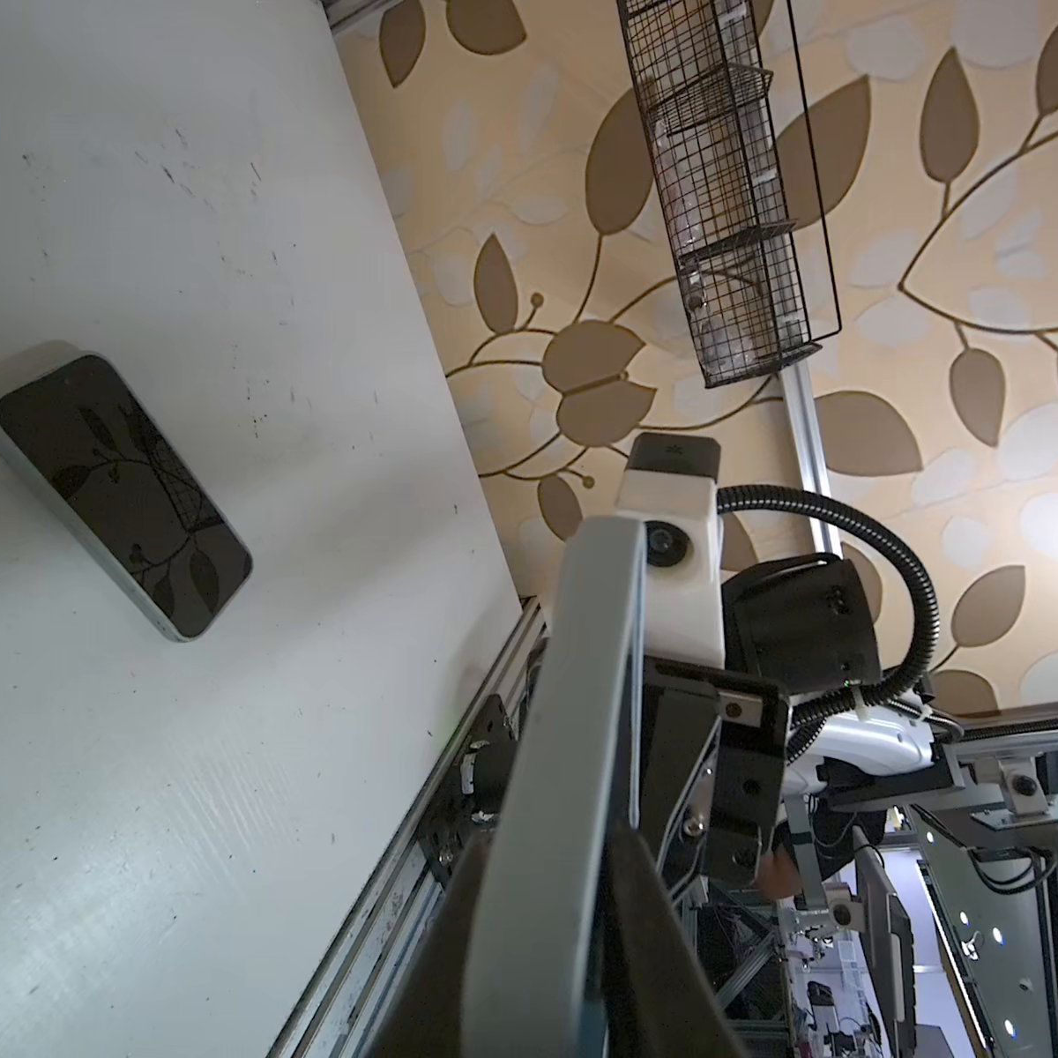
Prompt: how wide is the phone, more than 3cm? Write 1 for yes and 0 for no.
Response: 1

Prompt: Give me the range from the camera to the phone. Round it. Reply in plain English.
Response: The distance between the camera and the phone comes out to 32cm.

